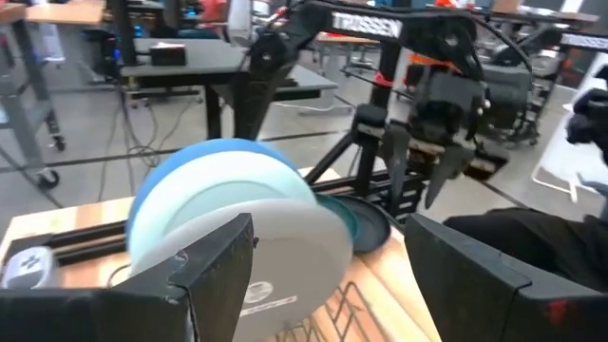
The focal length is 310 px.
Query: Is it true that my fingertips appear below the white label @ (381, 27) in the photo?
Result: Yes.
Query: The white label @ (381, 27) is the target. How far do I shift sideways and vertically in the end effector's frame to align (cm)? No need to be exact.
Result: Move the gripper 9 centimeters to the right and 10 centimeters up.
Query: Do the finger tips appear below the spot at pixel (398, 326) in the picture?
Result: No.
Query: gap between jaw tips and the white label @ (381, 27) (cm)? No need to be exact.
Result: Close to 37 centimeters.
